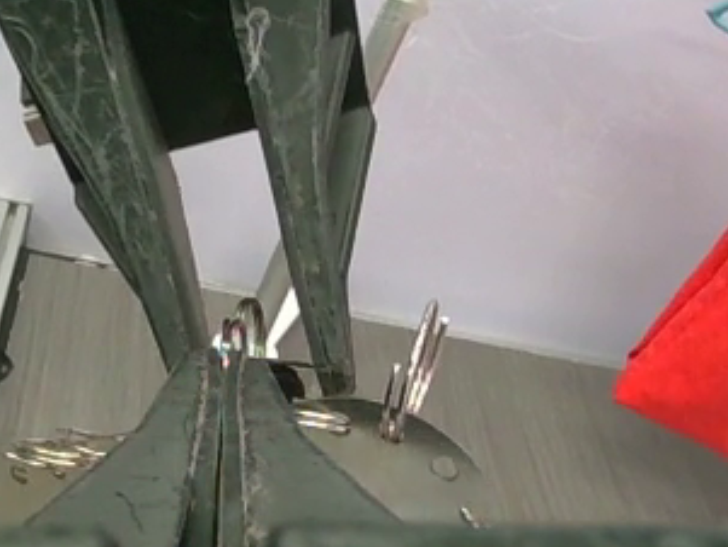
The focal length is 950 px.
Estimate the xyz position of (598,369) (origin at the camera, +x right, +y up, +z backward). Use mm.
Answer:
(232, -96, -992)

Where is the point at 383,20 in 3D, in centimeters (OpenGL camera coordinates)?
(1.1, 15.8, -59.9)

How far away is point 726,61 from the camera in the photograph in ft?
2.796

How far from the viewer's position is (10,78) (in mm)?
785

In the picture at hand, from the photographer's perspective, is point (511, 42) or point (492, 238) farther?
point (492, 238)

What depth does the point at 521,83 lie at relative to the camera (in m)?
0.844

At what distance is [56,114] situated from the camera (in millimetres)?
162

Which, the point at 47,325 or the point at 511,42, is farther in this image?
the point at 511,42

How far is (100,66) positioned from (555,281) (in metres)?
0.856

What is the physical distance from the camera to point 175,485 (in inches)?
3.52

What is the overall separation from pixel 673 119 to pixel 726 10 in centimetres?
12.9

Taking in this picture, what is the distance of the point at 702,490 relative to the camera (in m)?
0.902

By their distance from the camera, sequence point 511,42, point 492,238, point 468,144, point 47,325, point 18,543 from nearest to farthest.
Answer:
point 18,543
point 47,325
point 511,42
point 468,144
point 492,238

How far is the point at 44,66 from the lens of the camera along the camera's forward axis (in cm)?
16.1

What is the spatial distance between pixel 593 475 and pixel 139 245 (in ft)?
2.500

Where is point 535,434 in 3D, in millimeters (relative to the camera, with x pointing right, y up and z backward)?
(151, -144, -881)

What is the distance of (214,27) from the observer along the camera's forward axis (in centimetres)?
19.5

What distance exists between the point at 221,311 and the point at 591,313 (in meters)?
0.390

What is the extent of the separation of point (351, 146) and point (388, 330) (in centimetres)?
72.6

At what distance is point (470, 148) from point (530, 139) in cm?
5.4

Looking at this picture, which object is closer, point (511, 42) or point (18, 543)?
point (18, 543)

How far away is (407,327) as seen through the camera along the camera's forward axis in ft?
3.172

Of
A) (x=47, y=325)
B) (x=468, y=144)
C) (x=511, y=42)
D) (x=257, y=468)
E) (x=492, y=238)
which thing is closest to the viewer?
(x=257, y=468)
